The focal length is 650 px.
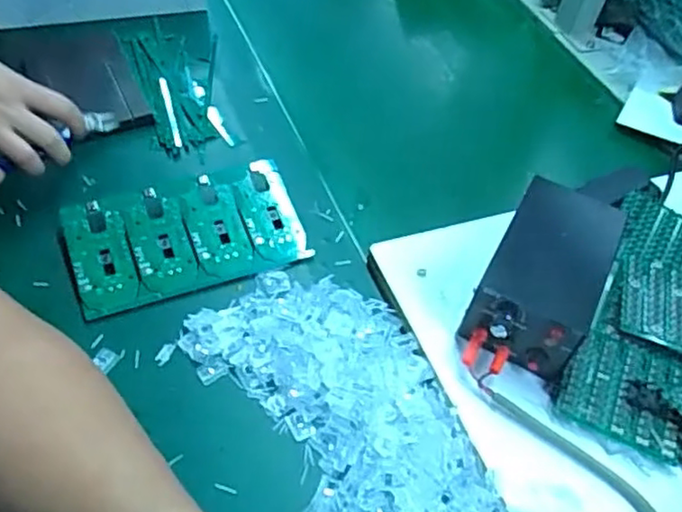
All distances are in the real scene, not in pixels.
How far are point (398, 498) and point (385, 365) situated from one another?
98 millimetres

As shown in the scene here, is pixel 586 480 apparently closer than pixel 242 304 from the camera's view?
Yes

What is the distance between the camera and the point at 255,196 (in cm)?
57.1

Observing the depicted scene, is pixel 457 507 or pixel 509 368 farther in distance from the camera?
pixel 509 368

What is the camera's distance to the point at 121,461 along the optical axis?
0.365 m

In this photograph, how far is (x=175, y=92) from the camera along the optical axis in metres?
0.664

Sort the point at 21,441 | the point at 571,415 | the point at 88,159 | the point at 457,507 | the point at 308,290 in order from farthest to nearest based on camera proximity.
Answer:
the point at 88,159 > the point at 308,290 > the point at 571,415 > the point at 457,507 > the point at 21,441

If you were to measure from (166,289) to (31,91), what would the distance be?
0.614 feet

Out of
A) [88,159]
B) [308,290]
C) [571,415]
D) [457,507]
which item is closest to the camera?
[457,507]

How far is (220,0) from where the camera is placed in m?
0.792

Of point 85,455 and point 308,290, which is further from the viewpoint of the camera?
point 308,290

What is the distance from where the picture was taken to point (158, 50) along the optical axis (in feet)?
2.282

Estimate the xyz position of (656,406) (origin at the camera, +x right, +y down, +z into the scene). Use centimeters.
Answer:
(22.9, 11.0, 47.3)

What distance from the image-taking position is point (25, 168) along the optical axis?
0.513 meters

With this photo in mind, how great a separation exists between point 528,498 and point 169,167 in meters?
0.412

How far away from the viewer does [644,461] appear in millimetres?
460

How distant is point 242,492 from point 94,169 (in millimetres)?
322

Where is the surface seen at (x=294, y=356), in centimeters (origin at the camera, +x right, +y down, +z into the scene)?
(-3.5, 7.4, 48.0)

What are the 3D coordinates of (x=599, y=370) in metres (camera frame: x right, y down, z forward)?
(0.195, 0.086, 0.491)

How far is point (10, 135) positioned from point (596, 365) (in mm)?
481

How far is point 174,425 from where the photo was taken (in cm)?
46.0

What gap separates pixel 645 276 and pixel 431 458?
0.813ft

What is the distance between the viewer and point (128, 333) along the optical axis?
0.489m
